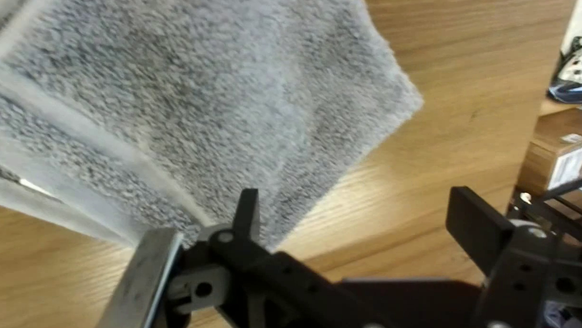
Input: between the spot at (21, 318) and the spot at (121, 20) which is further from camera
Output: That would be the spot at (21, 318).
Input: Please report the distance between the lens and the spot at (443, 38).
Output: Looks like 20.5 cm.
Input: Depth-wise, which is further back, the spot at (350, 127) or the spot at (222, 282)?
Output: The spot at (350, 127), by depth.
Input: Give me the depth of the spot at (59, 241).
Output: That's 18.7 cm.
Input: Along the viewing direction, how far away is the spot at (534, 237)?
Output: It's about 11.3 cm away.
